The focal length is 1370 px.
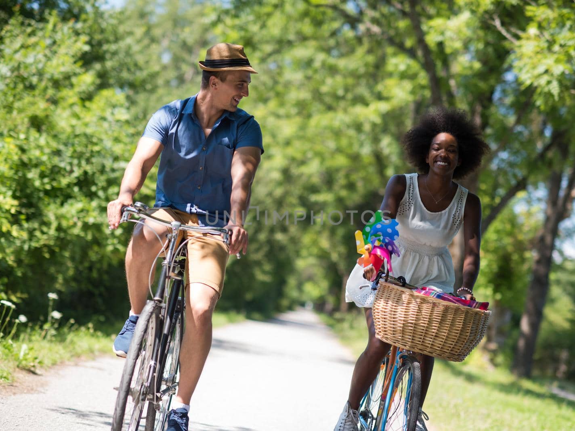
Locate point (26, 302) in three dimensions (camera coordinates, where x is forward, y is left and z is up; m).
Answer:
(20.48, 3.90, -1.30)

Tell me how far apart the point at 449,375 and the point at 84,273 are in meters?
9.66

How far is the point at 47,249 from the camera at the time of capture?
18.1 m

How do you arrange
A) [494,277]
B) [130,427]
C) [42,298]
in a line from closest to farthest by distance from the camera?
[130,427] → [42,298] → [494,277]

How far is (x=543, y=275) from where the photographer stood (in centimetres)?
3745

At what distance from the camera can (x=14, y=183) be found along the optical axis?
16070 mm

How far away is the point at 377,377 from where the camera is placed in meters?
8.91

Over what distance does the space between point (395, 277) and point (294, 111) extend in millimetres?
41846

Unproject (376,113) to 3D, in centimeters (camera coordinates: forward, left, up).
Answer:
(3917, -254, 292)

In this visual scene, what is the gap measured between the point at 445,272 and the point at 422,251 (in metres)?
0.20

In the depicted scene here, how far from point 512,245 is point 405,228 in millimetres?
49085

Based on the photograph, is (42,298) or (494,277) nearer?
(42,298)

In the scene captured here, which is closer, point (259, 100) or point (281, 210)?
point (259, 100)

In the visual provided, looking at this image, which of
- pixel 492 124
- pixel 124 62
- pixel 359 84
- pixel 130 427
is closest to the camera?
pixel 130 427

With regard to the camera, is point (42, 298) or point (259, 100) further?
point (259, 100)

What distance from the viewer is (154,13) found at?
7906cm

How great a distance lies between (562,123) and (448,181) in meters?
19.2

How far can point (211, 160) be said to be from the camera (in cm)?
820

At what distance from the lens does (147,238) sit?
7783mm

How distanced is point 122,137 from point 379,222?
43.8 feet

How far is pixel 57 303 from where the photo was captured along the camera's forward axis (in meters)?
23.4

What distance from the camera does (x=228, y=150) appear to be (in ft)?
27.0

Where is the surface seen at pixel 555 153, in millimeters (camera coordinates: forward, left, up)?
(30053, -5874, 1350)
